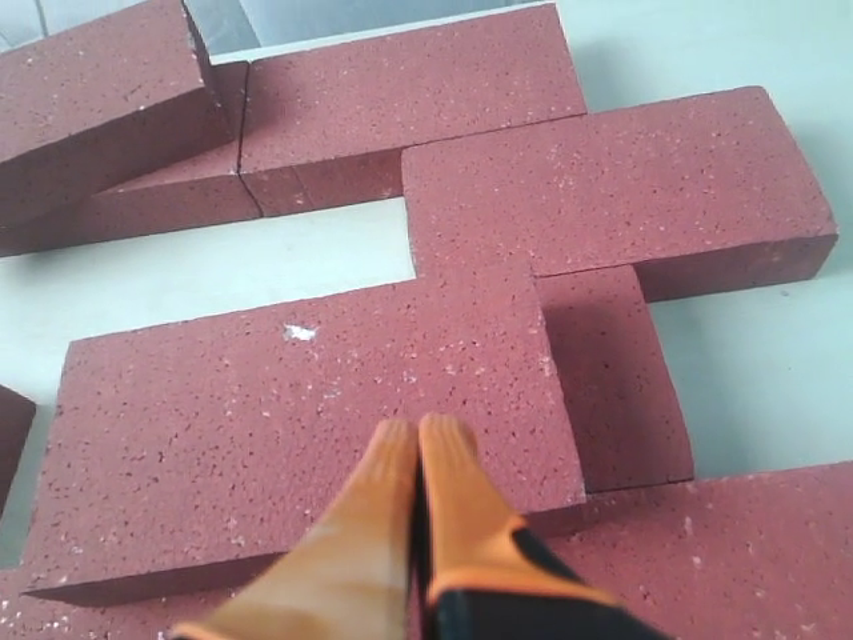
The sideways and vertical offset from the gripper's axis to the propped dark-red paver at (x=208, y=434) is 9 centimetres left and 9 centimetres down.
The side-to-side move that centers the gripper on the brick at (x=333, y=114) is 6 centimetres left.
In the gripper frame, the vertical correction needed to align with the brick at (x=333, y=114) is 3 centimetres up.
